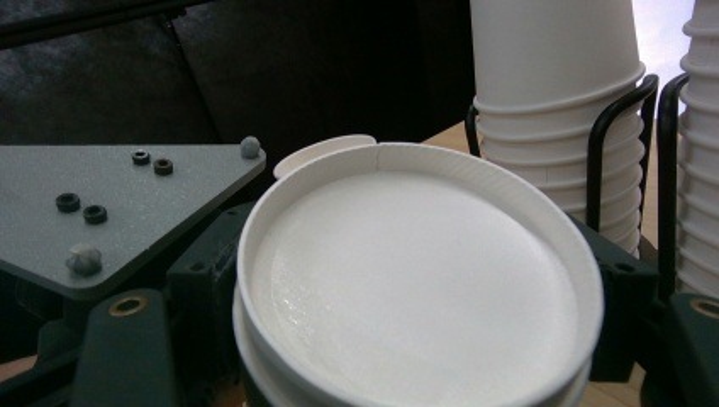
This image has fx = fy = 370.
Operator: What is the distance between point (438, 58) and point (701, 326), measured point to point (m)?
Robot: 1.404
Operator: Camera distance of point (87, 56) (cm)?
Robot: 92.1
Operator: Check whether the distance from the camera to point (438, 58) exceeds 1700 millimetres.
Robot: No.
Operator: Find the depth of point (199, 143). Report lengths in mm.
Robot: 1120
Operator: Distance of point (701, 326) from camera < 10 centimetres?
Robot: Yes.
